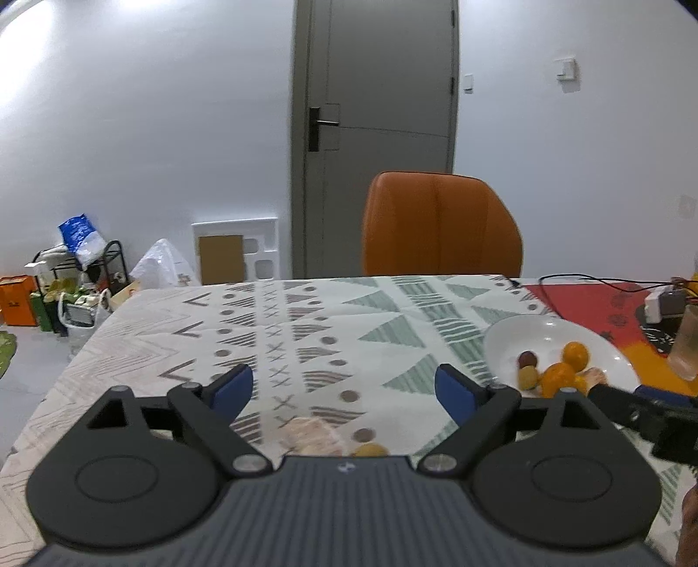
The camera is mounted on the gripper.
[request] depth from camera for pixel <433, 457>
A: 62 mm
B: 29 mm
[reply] A
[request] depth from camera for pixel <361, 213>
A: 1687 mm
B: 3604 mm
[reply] A
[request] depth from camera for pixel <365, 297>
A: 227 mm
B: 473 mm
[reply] B
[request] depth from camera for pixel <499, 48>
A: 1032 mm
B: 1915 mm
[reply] A
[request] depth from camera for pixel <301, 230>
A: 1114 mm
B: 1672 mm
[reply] B
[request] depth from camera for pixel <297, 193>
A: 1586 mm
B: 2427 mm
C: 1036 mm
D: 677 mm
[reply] A
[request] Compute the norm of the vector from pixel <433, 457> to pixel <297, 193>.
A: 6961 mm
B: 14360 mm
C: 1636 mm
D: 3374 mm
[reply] C
